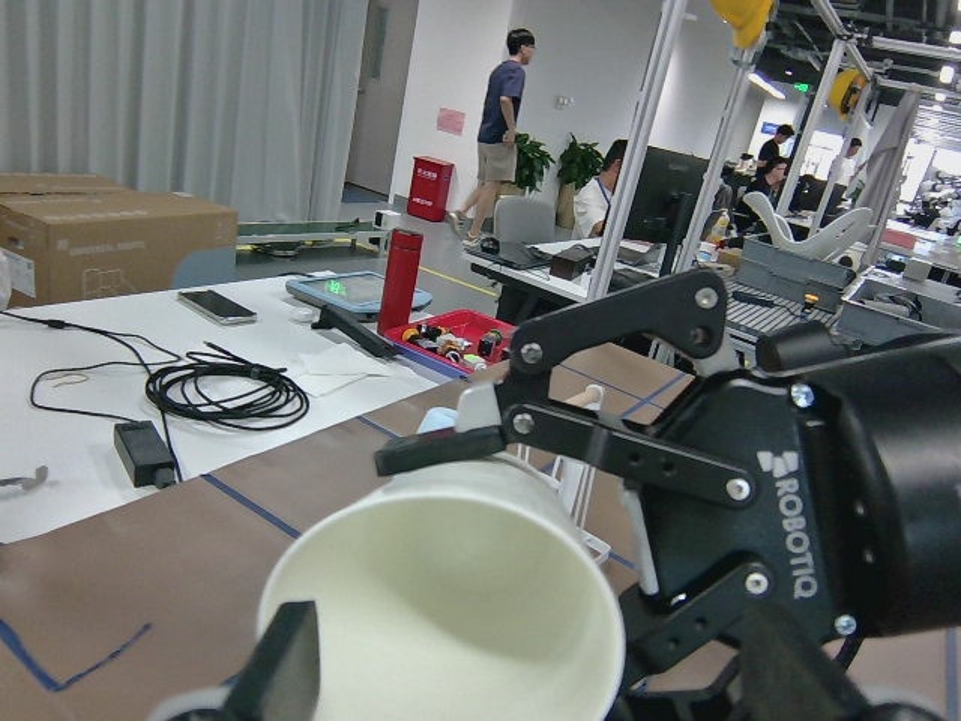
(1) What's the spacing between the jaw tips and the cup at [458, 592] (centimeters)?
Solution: roughly 4.5 cm
